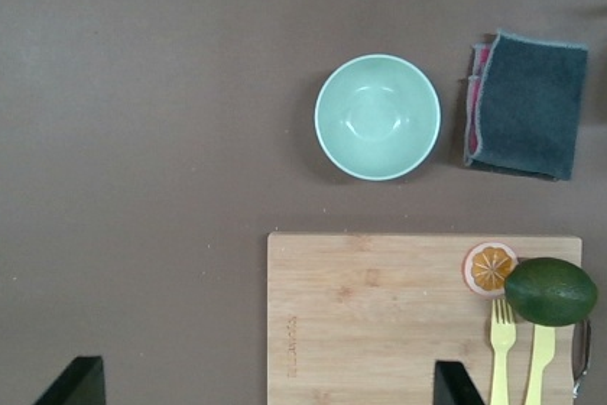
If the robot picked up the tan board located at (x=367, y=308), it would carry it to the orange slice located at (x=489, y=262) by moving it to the right in the frame.
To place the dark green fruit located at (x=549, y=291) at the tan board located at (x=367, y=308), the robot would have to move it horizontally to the left in the image.
